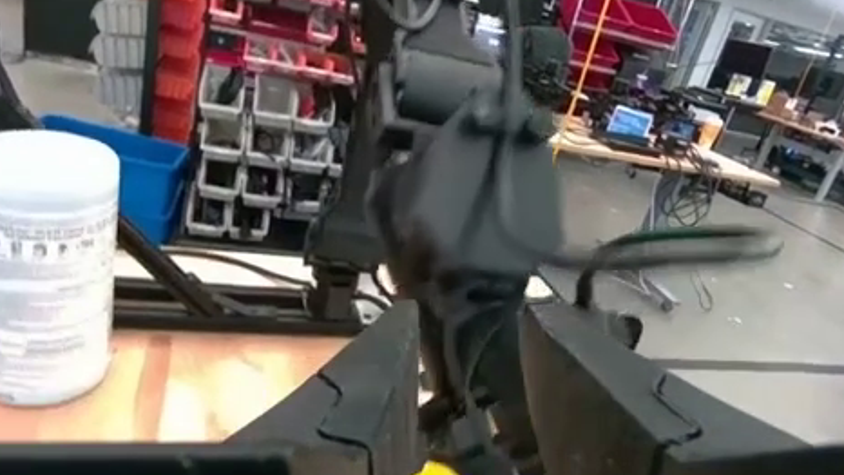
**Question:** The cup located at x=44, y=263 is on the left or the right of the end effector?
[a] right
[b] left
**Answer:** b

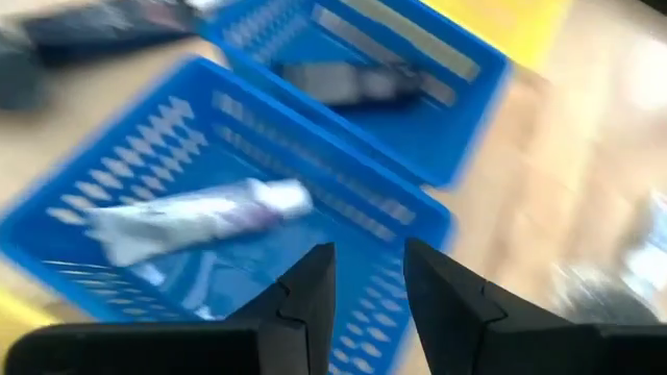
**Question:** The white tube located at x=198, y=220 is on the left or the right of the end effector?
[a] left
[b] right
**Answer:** a

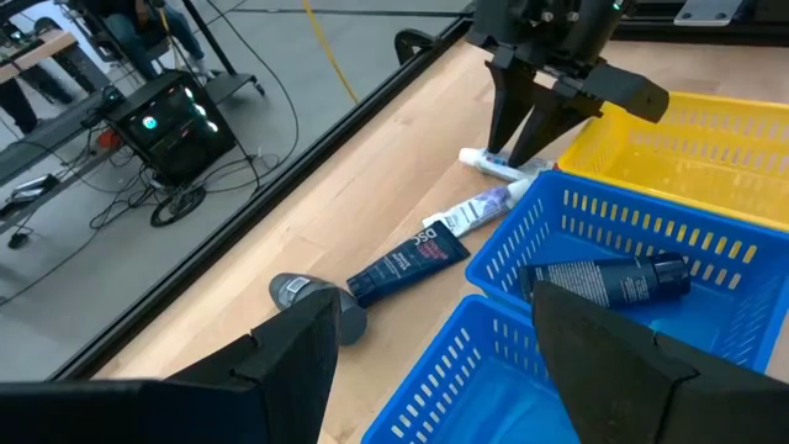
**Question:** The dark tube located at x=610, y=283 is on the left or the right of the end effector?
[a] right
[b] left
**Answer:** a

